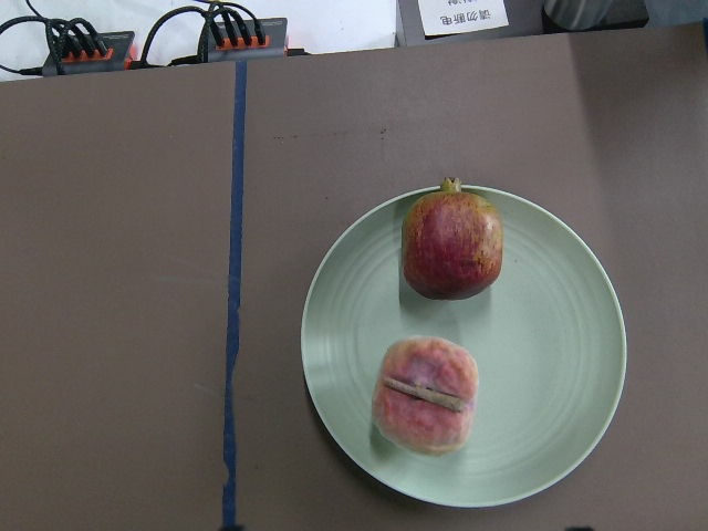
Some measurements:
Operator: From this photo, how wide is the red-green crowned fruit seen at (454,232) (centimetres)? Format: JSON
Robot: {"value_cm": 6.6}
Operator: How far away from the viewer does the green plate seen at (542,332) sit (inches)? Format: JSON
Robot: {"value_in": 15.0}
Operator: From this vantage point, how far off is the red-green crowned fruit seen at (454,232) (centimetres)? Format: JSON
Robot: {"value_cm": 33.4}
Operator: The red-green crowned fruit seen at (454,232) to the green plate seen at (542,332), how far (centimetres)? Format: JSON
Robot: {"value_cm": 11.4}
